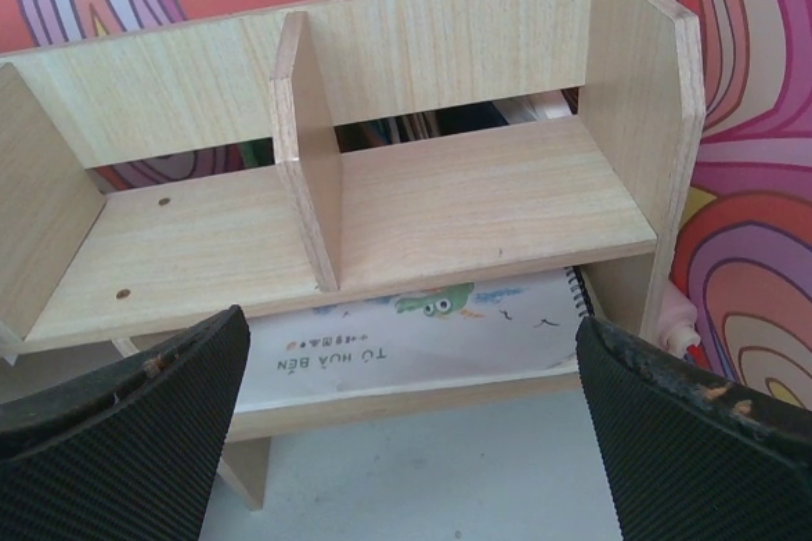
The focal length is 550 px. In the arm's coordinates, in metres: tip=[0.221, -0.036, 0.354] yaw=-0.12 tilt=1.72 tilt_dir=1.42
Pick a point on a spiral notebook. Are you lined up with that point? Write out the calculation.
Spiral notebook: pixel (497, 329)
Going straight down, the gripper lands at: (449, 495)
Gap right in the image: about 0.033 m
Gap up in the image: about 0.173 m
Image right, in the arm's axes = (cos(yaw), sin(yaw)) = (cos(-0.12), sin(-0.12)) = (0.993, -0.120)
Image up, in the arm's axes = (-sin(yaw), cos(yaw)) = (0.120, 0.993)
Move = gap right * image right + gap up * image up = 0.033 * (0.993, -0.120) + 0.173 * (0.120, 0.993) = (0.054, 0.168) m
Target = tip + move = (0.221, -0.036) + (0.054, 0.168) = (0.275, 0.132) m
Length of the move = sqrt(0.054^2 + 0.168^2) = 0.176 m
Lined up (within 0.02 m)? 0.176 >= 0.02, so no
